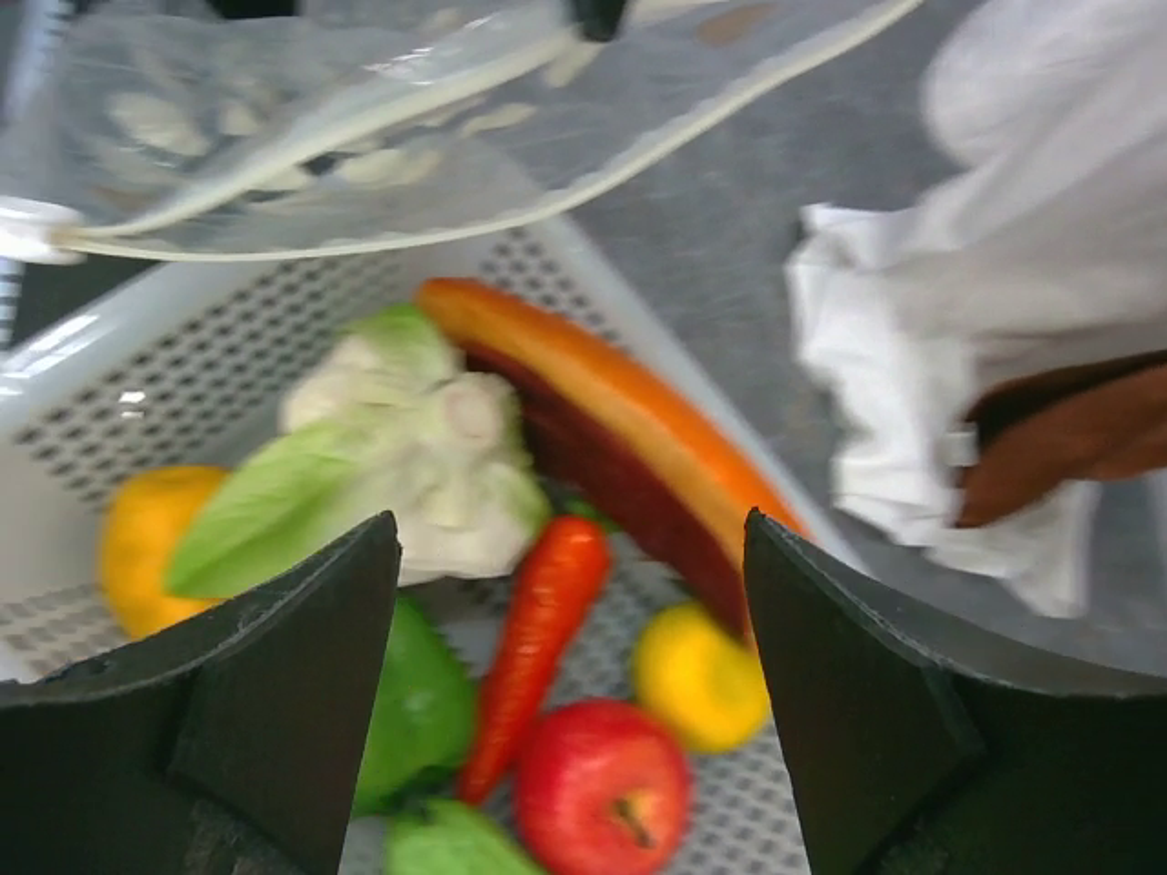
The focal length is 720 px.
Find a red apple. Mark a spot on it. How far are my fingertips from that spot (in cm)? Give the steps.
Where the fingertips would meet: pixel (570, 538), depth: about 14.9 cm
Red apple: pixel (602, 779), depth: about 29.5 cm
Ahead = object depth - fingertip depth = 29.5 - 14.9 = 14.6 cm
Right of the fingertips: about 1.1 cm
Down from the fingertips: about 12.1 cm
Distance = sqrt(ahead^2 + right^2 + down^2) = sqrt(14.6^2 + 1.1^2 + 12.1^2) = 19.0 cm
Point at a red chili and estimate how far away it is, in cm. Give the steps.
Pixel: (560, 578)
Edge pixels: (458, 780), (590, 520)
Size in pixels = sqrt((590 - 458)^2 + (780 - 520)^2) = 292 px
Real size: about 13.3 cm
Distance = focal length * real size / size in pixels = 720 * 13.3 / 292 = 32.8 cm
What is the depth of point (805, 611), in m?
0.11
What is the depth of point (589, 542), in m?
0.35
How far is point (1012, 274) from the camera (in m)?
0.53
